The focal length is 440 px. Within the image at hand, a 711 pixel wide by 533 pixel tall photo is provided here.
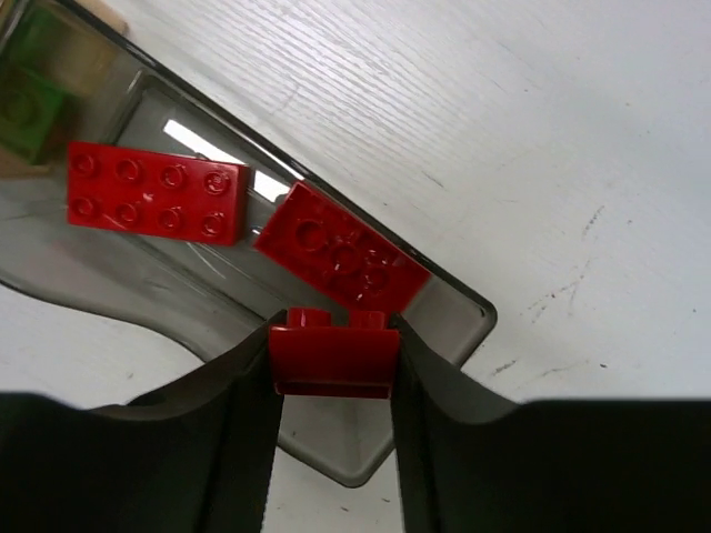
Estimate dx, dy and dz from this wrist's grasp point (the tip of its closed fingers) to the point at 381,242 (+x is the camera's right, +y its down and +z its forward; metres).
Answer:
(0.016, -0.028, 0.018)

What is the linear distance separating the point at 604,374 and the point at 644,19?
0.528 feet

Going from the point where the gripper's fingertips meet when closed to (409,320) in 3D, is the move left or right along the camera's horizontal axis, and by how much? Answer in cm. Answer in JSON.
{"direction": "right", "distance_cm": 3.1}

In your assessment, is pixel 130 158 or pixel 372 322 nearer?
pixel 372 322

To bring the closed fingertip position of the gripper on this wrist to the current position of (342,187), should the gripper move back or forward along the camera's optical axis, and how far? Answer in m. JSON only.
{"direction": "forward", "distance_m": 0.039}

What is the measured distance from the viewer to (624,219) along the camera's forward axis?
198 mm

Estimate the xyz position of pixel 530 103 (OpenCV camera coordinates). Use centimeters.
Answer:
(7.4, -7.2, 18.4)

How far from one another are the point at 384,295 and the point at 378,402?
6.9cm

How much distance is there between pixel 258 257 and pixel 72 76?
0.100 m

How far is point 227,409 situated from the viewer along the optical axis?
0.077m

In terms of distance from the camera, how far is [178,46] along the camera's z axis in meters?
0.172

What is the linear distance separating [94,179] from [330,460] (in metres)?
0.166

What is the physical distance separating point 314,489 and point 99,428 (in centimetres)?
20.5

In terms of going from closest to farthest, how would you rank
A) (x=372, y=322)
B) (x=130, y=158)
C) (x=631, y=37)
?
(x=372, y=322)
(x=130, y=158)
(x=631, y=37)

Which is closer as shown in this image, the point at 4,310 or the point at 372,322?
the point at 372,322

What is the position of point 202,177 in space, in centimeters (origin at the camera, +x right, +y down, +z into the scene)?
(-5.7, -3.6, 16.1)

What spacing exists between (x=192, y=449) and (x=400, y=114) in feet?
0.518

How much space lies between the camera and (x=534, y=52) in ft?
0.588

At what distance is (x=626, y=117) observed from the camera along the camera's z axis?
187 millimetres

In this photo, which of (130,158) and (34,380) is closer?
(130,158)

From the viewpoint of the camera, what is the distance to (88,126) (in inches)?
6.83

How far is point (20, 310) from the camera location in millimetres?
194

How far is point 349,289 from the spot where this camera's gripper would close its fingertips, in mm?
25

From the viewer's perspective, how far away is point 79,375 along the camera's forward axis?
20.2cm

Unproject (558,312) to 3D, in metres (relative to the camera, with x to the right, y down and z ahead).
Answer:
(0.097, 0.019, 0.207)

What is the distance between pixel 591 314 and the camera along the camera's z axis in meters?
0.209

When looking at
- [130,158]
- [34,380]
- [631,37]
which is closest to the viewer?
[130,158]
